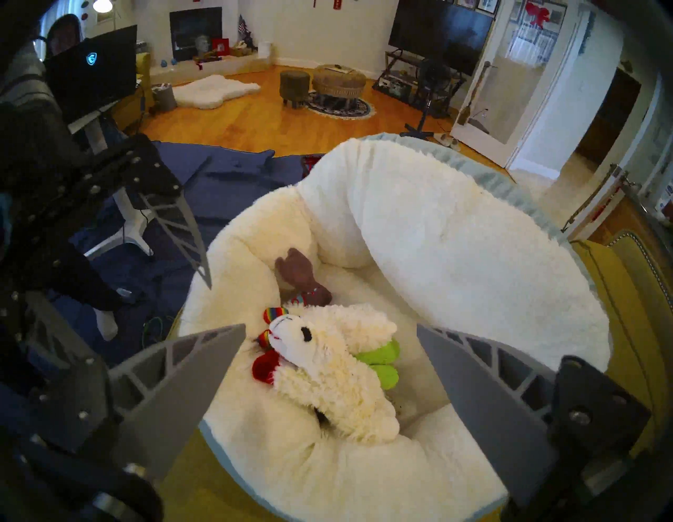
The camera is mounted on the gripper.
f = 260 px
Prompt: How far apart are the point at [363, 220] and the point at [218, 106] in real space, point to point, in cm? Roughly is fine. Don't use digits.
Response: three hundred five centimetres

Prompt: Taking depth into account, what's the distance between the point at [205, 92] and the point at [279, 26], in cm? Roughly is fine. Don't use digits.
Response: two hundred centimetres

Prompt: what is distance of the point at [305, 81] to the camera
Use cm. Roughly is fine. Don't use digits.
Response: two hundred sixty-five centimetres

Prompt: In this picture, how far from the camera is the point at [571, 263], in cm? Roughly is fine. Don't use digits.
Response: twenty centimetres

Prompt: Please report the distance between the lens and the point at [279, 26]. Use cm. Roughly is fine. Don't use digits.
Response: three hundred forty-six centimetres

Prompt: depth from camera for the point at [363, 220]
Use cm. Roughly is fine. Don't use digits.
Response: thirty-six centimetres

